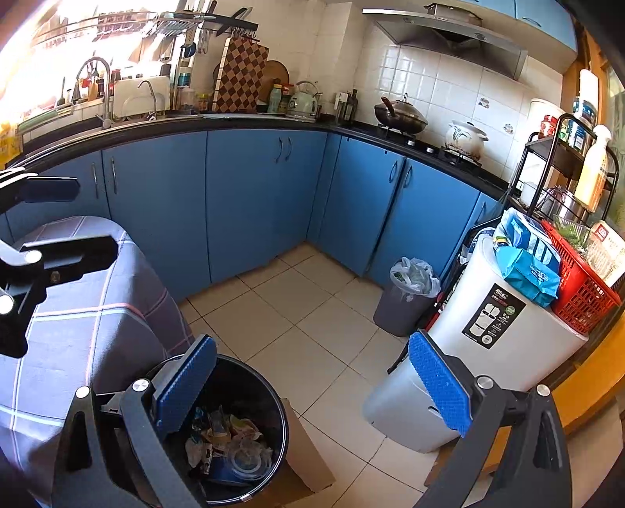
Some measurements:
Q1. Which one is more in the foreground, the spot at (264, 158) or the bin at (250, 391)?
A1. the bin at (250, 391)

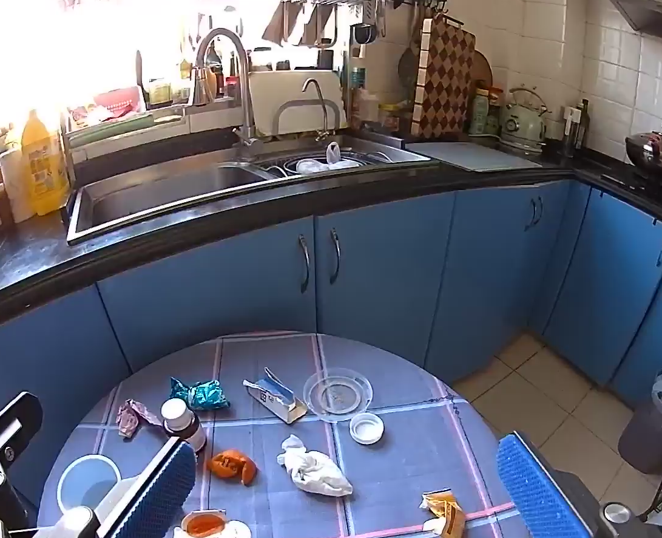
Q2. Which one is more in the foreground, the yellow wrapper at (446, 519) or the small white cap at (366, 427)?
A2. the yellow wrapper

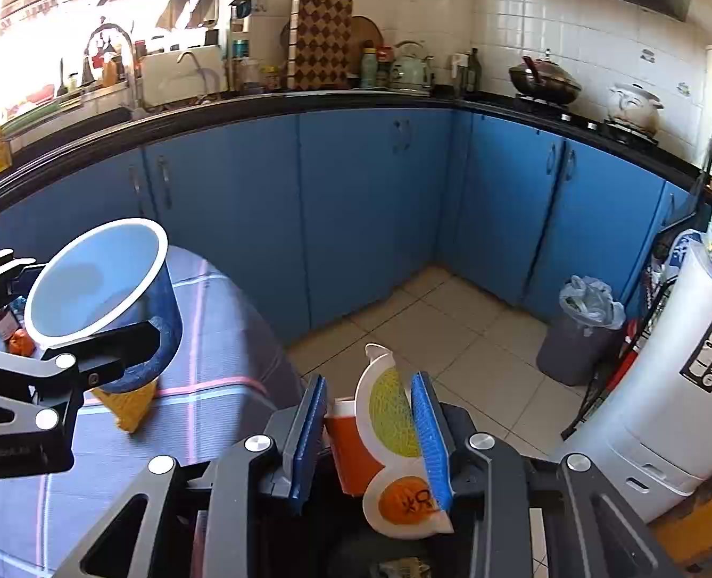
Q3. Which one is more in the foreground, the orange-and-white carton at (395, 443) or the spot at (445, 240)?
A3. the orange-and-white carton at (395, 443)

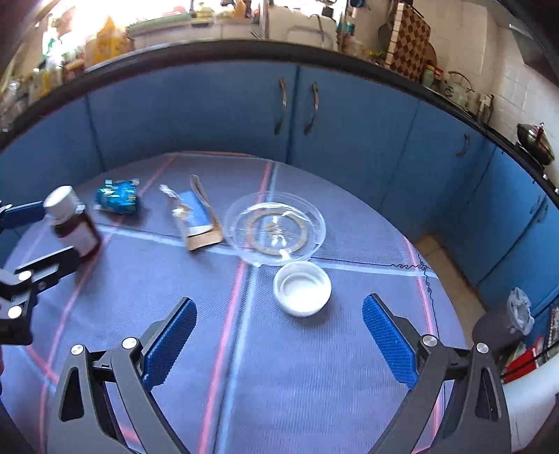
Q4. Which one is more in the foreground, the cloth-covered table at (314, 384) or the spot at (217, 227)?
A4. the cloth-covered table at (314, 384)

